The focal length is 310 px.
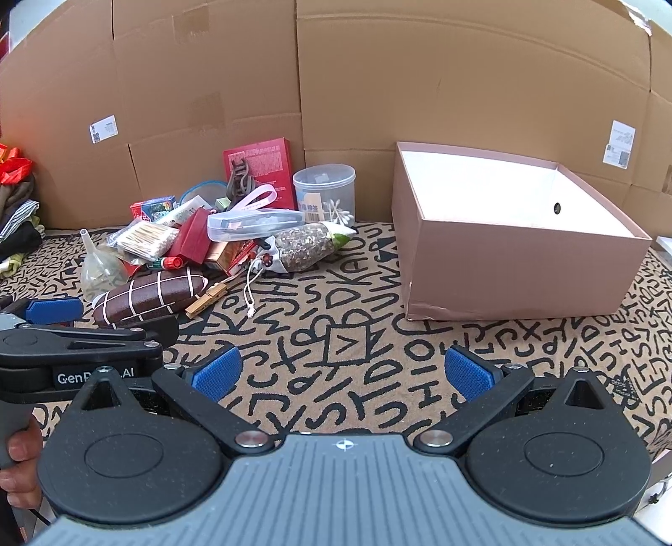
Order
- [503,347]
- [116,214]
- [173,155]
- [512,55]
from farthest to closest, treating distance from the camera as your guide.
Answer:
[116,214] > [173,155] > [512,55] > [503,347]

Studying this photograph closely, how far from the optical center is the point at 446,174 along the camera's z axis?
1.547 ft

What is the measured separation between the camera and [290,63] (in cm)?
39.2

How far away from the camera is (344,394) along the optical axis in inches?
9.73

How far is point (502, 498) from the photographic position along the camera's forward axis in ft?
0.118

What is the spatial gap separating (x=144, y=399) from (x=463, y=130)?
1.662 feet

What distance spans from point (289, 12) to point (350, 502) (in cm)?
52.2

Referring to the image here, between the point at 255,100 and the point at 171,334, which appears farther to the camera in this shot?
the point at 255,100

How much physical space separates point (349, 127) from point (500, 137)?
0.244 meters

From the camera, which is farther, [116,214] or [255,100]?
[116,214]

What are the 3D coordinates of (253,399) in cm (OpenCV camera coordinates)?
(-7.7, 10.7, 24.1)

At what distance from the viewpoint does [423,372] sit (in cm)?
26.3

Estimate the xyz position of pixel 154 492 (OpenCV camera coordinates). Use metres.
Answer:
(-0.031, 0.036, 0.035)

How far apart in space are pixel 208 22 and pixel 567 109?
60.1 cm

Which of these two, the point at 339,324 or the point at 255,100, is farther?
the point at 255,100

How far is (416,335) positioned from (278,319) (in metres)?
0.142

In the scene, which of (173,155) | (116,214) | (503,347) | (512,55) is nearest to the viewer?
(503,347)

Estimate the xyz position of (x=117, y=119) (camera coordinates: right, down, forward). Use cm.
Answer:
(-42.5, -28.4, 41.8)

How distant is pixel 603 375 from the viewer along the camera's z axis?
0.231 m

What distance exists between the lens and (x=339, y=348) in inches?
11.41

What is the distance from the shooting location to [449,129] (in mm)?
436

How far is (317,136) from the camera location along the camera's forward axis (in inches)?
18.09

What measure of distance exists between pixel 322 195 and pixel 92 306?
37.1 centimetres
